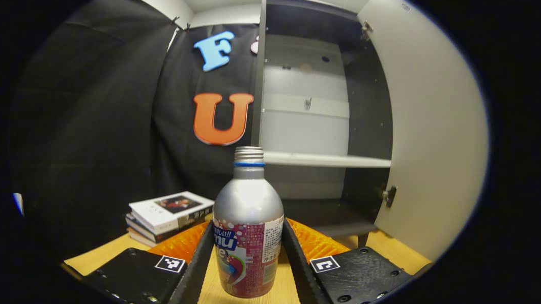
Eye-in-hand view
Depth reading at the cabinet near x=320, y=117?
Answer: 0.575 metres
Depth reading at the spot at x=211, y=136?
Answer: 0.711 metres
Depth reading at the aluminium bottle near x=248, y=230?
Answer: 0.102 metres
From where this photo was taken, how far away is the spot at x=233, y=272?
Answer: 0.100 metres
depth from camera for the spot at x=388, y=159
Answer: 0.343 metres
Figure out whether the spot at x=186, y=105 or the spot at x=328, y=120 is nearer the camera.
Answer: the spot at x=328, y=120
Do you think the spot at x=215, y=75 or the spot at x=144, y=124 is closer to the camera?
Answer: the spot at x=144, y=124
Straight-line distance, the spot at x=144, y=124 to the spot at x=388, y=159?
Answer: 0.992 metres
